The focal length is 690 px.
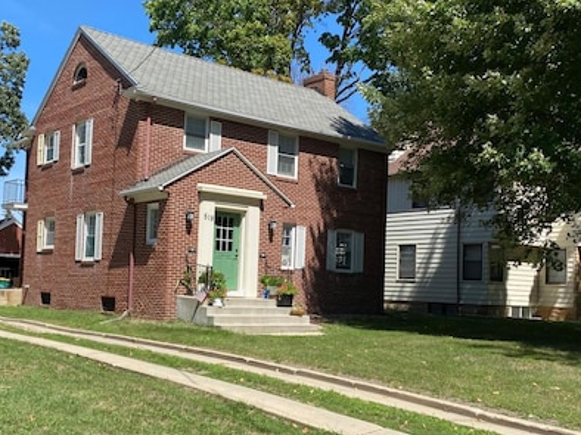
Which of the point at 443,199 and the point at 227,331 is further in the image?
the point at 443,199

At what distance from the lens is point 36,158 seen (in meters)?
23.6

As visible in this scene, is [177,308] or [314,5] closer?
[177,308]

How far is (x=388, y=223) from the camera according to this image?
30739 mm

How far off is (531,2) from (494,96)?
6.56 ft

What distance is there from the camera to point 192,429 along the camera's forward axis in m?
6.32

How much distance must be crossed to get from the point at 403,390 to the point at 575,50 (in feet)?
28.2

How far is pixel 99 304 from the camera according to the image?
759 inches

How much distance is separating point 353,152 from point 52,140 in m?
9.97

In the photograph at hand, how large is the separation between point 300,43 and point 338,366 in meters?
27.4

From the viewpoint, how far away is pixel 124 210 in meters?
18.6

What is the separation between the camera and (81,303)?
20.0m

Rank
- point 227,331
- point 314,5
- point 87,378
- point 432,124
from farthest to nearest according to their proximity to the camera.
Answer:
1. point 314,5
2. point 432,124
3. point 227,331
4. point 87,378

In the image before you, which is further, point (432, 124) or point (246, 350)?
point (432, 124)

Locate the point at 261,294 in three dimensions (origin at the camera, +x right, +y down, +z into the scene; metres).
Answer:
(-0.78, 2.07, 18.55)

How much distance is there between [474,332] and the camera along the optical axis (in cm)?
1825

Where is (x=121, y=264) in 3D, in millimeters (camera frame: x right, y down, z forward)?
(-4570, 1277, 18523)

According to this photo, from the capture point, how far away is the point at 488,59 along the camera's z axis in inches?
596

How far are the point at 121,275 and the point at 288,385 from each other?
10.2 metres

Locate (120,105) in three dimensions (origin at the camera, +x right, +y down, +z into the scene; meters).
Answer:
(-4.79, -3.14, 19.38)

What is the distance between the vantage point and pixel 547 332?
1890cm

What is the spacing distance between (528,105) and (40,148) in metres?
15.9

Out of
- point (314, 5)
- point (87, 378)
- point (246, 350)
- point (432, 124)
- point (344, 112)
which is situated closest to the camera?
point (87, 378)
